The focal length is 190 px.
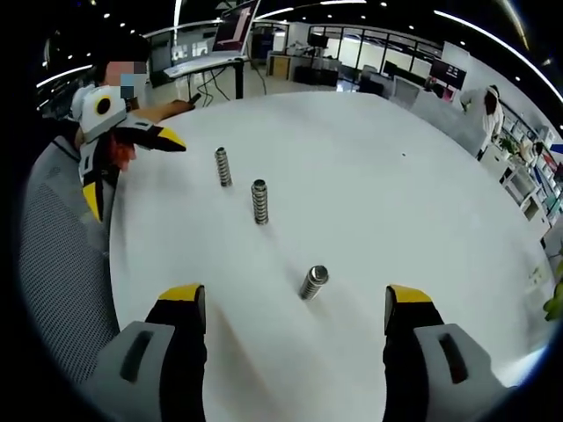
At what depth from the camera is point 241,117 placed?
0.44m

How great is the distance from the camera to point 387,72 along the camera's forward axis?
298.7 centimetres

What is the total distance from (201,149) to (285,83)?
4099 mm

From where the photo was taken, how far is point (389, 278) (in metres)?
0.18

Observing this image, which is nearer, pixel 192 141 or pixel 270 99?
pixel 192 141

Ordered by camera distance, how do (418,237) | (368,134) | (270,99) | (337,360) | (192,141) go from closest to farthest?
(337,360)
(418,237)
(192,141)
(368,134)
(270,99)

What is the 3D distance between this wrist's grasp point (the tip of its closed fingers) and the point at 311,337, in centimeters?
5.7

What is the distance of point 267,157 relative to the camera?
0.31 meters

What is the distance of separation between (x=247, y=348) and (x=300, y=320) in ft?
0.18

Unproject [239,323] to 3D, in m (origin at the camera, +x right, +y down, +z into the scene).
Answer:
(-0.044, 0.103, 0.142)

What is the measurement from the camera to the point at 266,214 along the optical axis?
0.695 feet

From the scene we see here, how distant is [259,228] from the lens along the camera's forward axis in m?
0.21

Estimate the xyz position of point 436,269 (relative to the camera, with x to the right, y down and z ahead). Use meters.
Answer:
(0.201, 0.082, 0.183)

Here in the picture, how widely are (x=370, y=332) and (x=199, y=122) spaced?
54.4 centimetres

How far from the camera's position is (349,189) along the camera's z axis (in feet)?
0.89

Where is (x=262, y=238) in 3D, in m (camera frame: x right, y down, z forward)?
(-0.029, 0.033, 0.206)

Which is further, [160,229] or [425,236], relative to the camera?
[425,236]

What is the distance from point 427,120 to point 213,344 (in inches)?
46.93

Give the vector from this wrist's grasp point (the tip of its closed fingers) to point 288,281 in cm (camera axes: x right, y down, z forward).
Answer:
(-0.3, 1.0, 4.8)

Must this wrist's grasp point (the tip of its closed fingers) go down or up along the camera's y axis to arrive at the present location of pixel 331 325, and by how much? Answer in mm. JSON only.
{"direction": "down", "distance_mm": 46}

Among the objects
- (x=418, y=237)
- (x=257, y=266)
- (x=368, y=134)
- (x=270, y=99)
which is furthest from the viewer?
(x=270, y=99)

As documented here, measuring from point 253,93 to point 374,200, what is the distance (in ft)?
10.65

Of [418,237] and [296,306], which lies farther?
[418,237]

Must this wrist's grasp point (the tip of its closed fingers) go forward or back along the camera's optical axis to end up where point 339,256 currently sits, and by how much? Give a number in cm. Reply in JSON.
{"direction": "forward", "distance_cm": 7.1}

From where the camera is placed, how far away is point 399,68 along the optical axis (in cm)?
276.3

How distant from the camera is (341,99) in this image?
0.65m

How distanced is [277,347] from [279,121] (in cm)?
44.8
